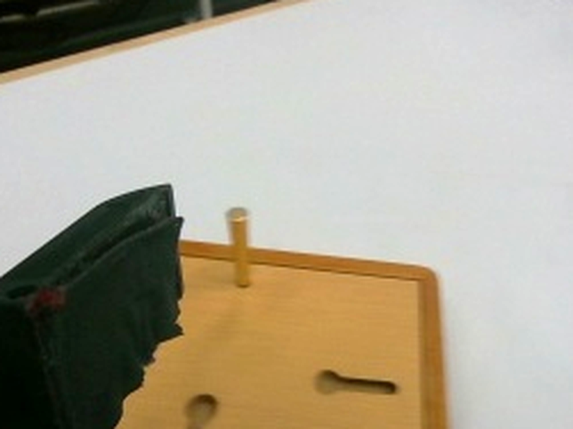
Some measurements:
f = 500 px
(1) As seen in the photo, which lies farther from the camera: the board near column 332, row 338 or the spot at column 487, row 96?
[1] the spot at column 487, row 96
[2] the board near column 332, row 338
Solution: [1] the spot at column 487, row 96
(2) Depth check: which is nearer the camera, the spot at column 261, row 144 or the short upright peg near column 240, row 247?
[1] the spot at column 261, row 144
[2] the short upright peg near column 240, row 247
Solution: [2] the short upright peg near column 240, row 247
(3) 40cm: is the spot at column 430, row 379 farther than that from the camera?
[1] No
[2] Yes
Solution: [1] No
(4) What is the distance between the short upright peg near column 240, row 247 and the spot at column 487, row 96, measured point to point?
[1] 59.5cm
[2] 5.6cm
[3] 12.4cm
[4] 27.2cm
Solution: [4] 27.2cm
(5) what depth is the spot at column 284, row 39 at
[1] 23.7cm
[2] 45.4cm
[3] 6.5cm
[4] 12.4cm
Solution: [2] 45.4cm
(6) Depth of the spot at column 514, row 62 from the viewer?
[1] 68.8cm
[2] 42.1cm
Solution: [2] 42.1cm
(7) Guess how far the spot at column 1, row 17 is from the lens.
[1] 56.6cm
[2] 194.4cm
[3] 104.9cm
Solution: [2] 194.4cm
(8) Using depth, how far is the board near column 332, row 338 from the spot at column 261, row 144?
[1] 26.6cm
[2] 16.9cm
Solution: [2] 16.9cm
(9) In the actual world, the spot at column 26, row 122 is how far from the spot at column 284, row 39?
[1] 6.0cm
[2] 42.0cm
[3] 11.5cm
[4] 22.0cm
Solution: [4] 22.0cm
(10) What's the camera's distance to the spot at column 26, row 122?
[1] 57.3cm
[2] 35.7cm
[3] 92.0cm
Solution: [2] 35.7cm
